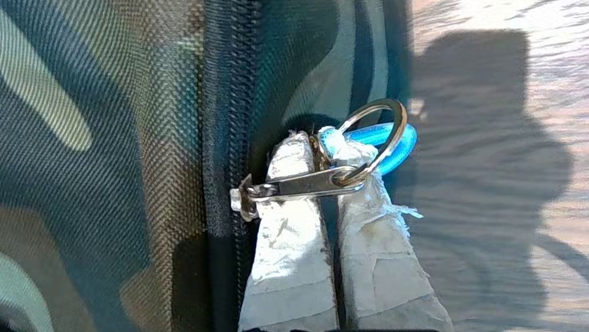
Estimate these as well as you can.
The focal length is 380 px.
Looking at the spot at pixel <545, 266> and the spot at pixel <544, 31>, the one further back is the spot at pixel <545, 266>.
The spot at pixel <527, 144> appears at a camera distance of 21.1 centimeters.
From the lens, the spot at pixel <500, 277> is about 24.3 centimeters away.
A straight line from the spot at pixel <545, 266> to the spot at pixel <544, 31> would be 13.5 centimeters long.
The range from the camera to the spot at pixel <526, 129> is 20.9 centimeters.
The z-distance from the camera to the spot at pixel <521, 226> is 22.7 centimeters.
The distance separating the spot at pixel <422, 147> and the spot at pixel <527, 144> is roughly 5.6 centimeters.
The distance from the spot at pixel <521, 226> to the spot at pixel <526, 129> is 5.9 centimeters.
